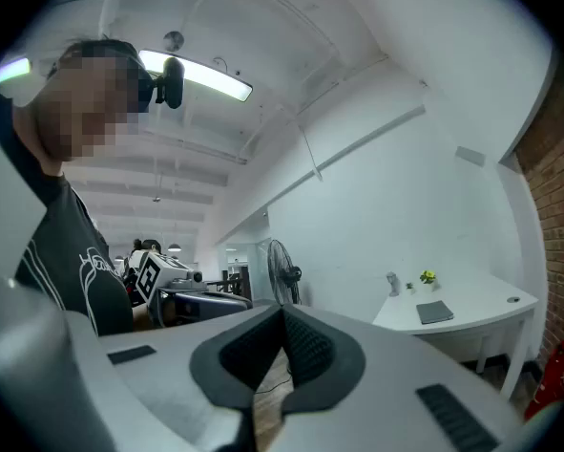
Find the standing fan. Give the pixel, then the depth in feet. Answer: [280, 274], 5 ft
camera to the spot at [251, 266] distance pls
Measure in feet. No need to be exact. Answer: 11
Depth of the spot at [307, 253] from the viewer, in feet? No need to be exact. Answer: 5
